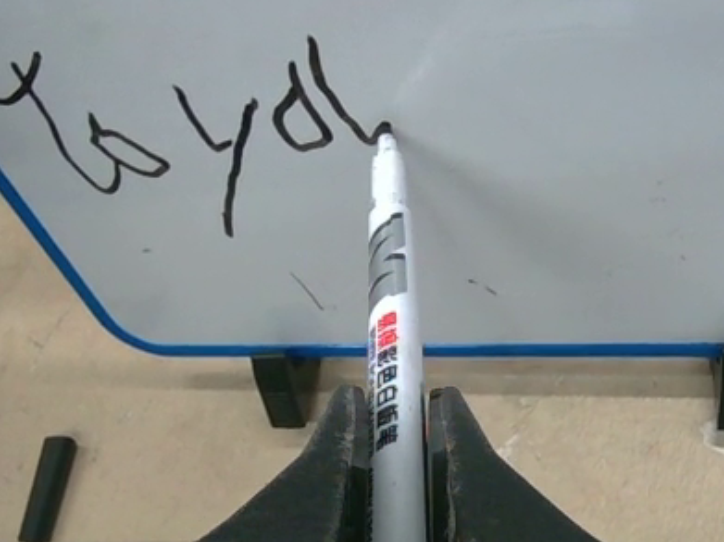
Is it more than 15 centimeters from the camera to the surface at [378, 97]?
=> yep
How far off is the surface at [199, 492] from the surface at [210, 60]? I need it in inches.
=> 6.5 inches
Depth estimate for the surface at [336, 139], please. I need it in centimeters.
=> Estimated at 21.2 centimeters.
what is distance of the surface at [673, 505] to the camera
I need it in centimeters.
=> Roughly 24.0 centimeters.
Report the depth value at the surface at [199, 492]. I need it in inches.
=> About 11.7 inches.
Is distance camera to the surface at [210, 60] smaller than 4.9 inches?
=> nope
